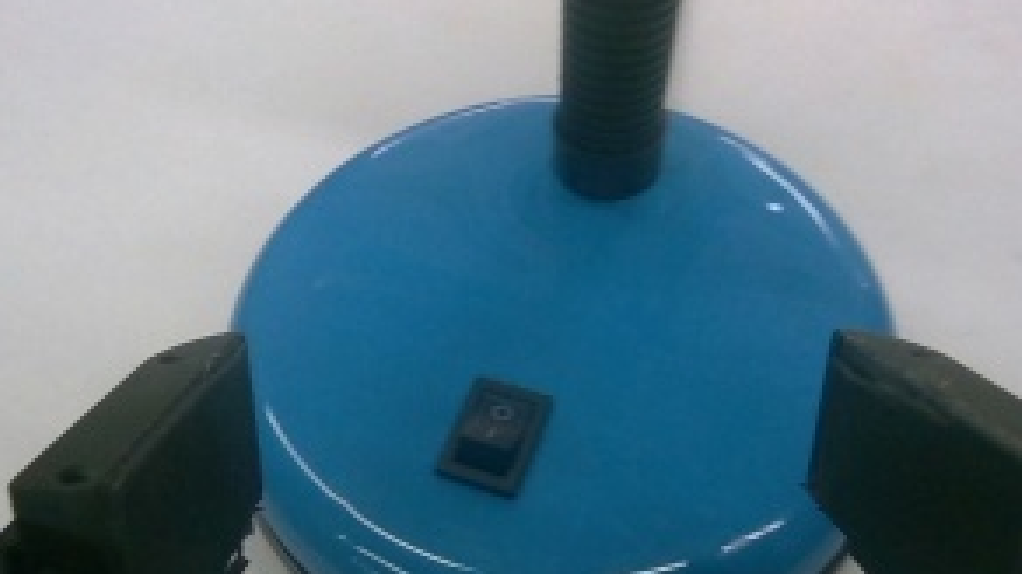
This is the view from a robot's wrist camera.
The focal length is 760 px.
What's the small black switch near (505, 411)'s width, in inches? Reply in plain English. Side to side, the width of the small black switch near (505, 411) is about 0.6 inches.
